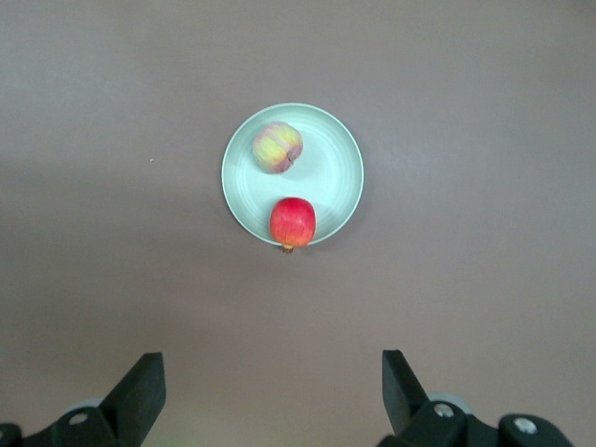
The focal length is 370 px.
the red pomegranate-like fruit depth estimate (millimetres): 549
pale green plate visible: Yes.
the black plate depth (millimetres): Not in the image.
